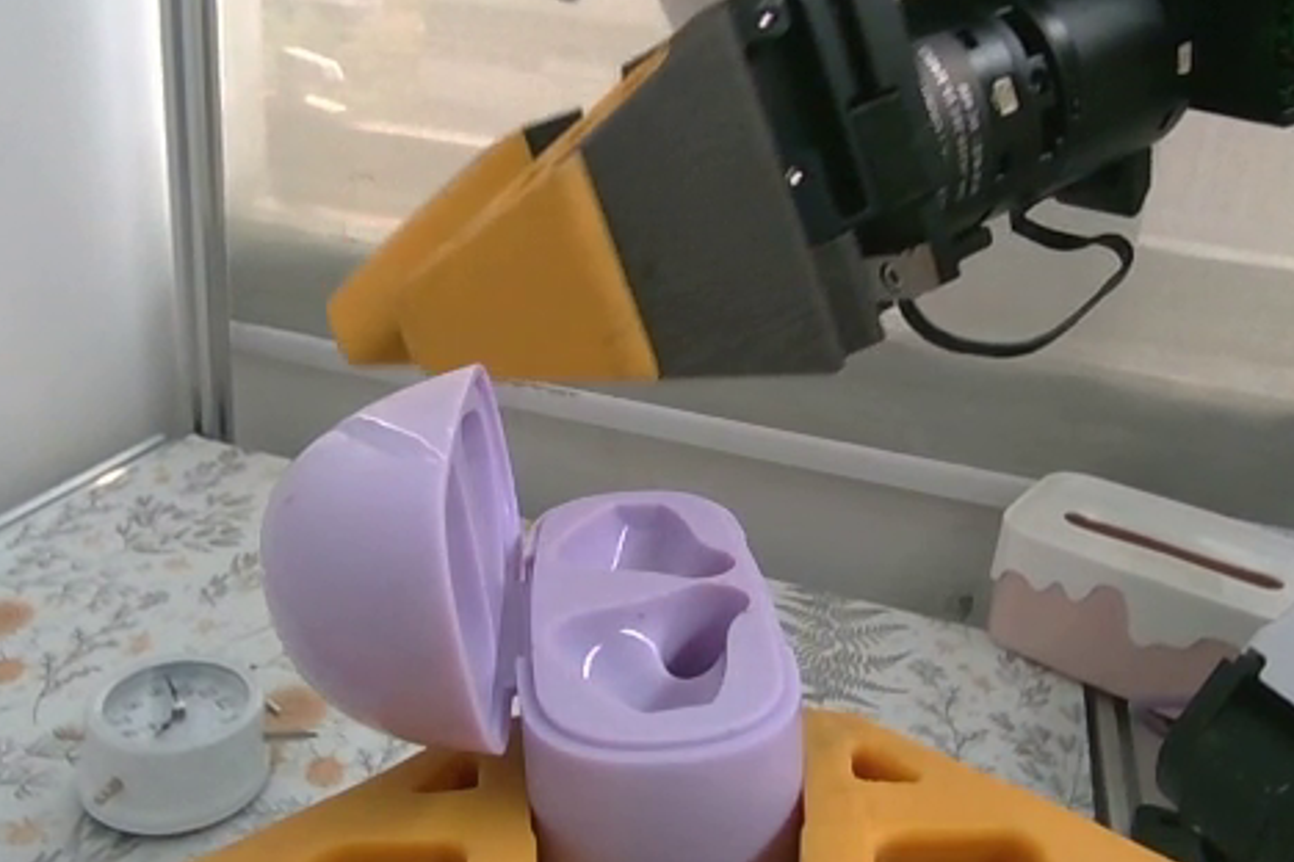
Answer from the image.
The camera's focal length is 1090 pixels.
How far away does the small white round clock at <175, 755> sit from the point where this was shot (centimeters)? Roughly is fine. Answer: 49 centimeters
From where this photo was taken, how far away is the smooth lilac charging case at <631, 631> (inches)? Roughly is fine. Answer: 3 inches
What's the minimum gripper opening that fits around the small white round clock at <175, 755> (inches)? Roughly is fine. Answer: 3 inches
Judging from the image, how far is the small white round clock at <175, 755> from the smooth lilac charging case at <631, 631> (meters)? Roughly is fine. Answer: 0.49 meters
